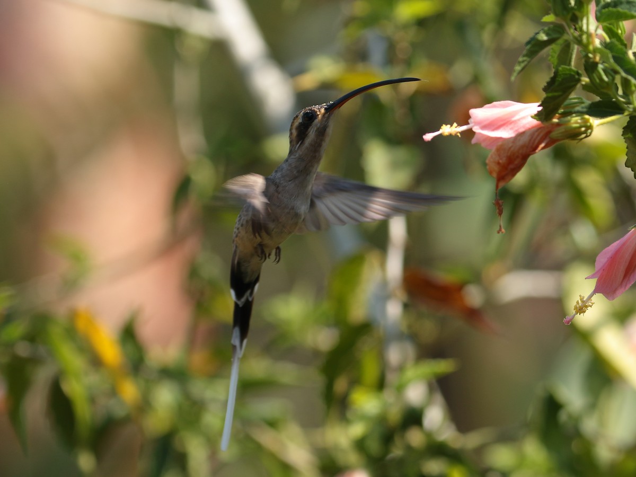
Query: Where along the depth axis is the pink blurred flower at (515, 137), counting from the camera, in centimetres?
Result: about 39.4 centimetres
